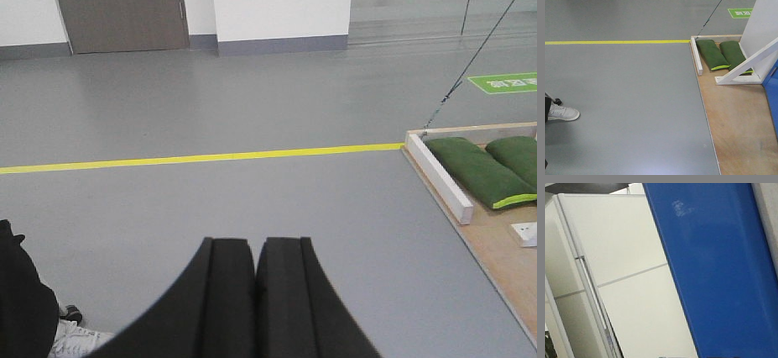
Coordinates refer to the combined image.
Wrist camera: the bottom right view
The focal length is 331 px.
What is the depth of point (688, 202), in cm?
16.7
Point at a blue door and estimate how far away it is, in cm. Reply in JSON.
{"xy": [718, 271], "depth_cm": 16.9}
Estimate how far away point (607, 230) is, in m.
2.16
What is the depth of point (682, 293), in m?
0.18
